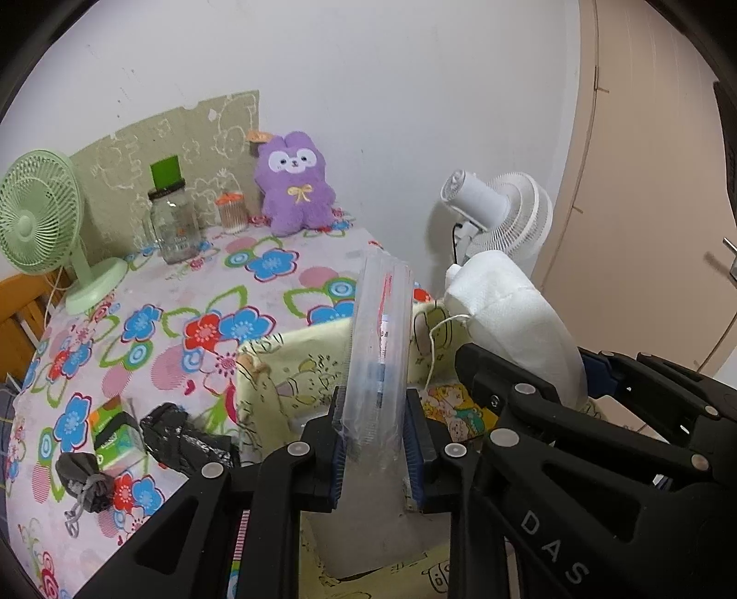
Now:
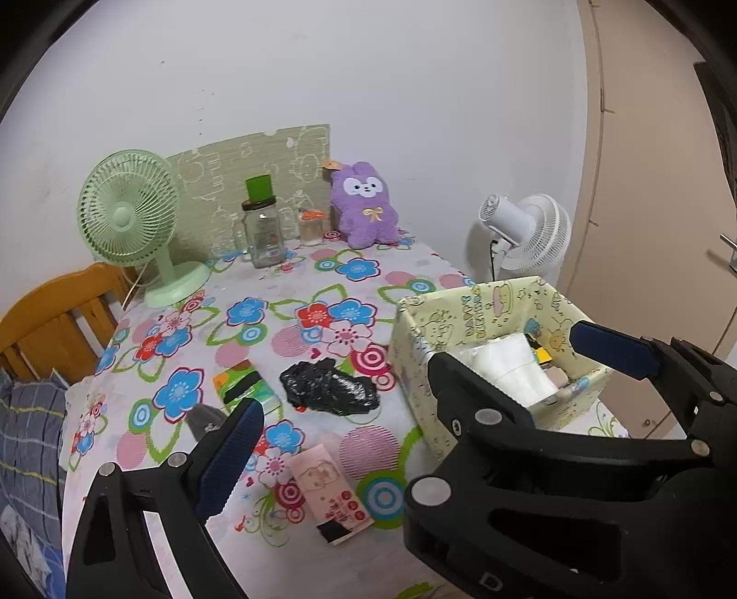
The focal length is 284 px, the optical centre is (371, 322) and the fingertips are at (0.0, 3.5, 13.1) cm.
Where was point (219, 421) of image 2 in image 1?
[81, 476]
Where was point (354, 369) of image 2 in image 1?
[226, 414]
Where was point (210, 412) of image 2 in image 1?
[74, 464]
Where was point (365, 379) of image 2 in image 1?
[224, 439]
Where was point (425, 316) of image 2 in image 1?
[291, 365]
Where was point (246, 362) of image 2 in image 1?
[117, 398]
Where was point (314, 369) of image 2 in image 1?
[163, 424]
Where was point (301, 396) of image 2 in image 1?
[155, 453]
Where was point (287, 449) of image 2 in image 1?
[149, 513]
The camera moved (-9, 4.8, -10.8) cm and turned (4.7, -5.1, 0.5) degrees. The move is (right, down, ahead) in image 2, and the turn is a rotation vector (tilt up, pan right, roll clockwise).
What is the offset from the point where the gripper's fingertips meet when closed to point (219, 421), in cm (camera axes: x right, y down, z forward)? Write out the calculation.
Same point in image 1: (81, 476)
Lens distortion: too large to triangulate
Estimated depth ≈ 22.7 cm
Right of the camera ≈ -14.3 cm
Down from the camera ≈ 9.3 cm
From the fingertips = (right, down, depth) − fingertips = (-14.3, 9.3, 22.7) − (0.0, 3.5, 13.1) = (-14.3, 5.8, 9.6) cm
Is that point where the fingertips would close? no
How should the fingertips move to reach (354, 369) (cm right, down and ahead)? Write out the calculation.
Same point in image 1: (226, 414)
Lens distortion: too large to triangulate
Estimated depth ≈ 33.4 cm
Right of the camera = (x − centre x) × depth / focal length = (354 − 371) × 33.4 / 284 = -2.0 cm
Down from the camera = (y − centre y) × depth / focal length = (369 − 322) × 33.4 / 284 = 5.5 cm
From the fingertips = (right, down, depth) − fingertips = (-2.0, 5.5, 33.4) − (0.0, 3.5, 13.1) = (-2.0, 2.0, 20.3) cm
Is that point where the fingertips would close? no
